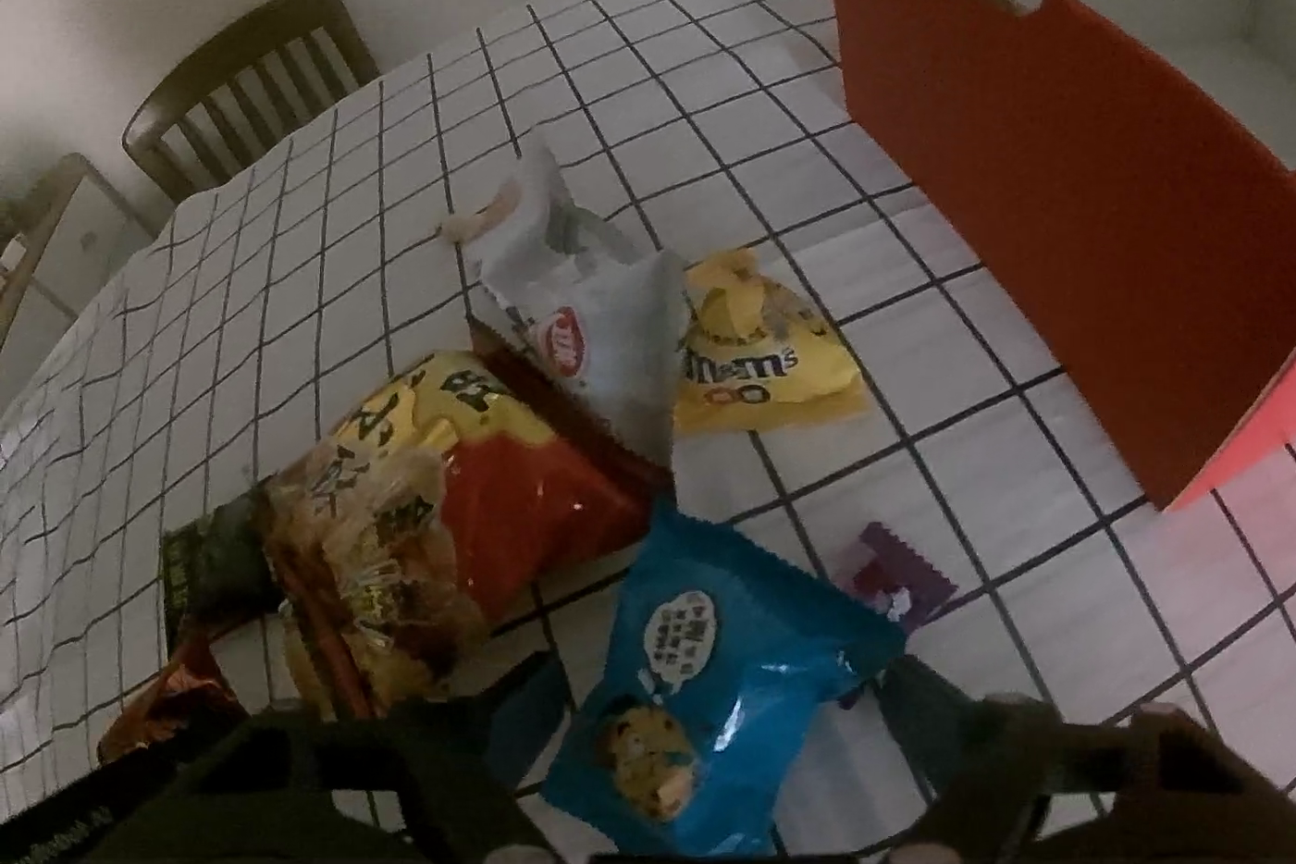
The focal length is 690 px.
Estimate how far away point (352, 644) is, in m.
0.134
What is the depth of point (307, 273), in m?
0.288
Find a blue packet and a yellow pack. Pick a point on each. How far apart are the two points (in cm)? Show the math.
Blue packet: at (727, 648), depth ≈ 12.5 cm
Yellow pack: at (763, 360), depth ≈ 17.9 cm
Offset across the image ≈ 6.5 cm
Depth offset = 17.9 - 12.5 = 5.4 cm
Total distance = √(offset across the image² + depth offset²) = √(6.5² + 5.4²) = 8.5 cm
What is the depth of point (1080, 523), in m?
0.169
